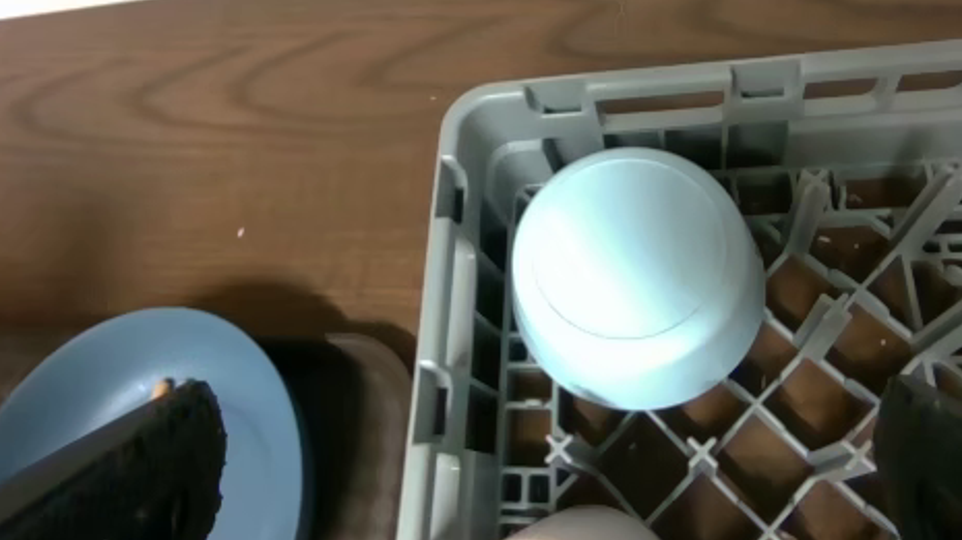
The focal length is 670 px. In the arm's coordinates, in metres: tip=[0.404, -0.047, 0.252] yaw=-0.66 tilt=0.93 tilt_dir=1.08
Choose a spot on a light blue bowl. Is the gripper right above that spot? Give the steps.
Light blue bowl: at (160, 342)
Going straight down, the gripper lands at: (653, 511)
Offset right in the picture ≈ -0.271 m
Offset up in the picture ≈ 0.087 m
Picture right, in the arm's axes = (cos(yaw), sin(yaw)) = (cos(-0.66), sin(-0.66)) = (0.790, -0.613)
Picture up, in the arm's axes = (-sin(yaw), cos(yaw)) = (0.613, 0.790)
Move = offset right · picture right + offset up · picture up = -0.271 · (0.790, -0.613) + 0.087 · (0.613, 0.790) = (-0.161, 0.235) m
New position = tip + move = (0.404, -0.047) + (-0.161, 0.235) = (0.243, 0.188) m
Length of the move = √((-0.161)² + 0.235²) = 0.285 m
Lined up (within 0.02 m)? 0.285 ≥ 0.02, so no
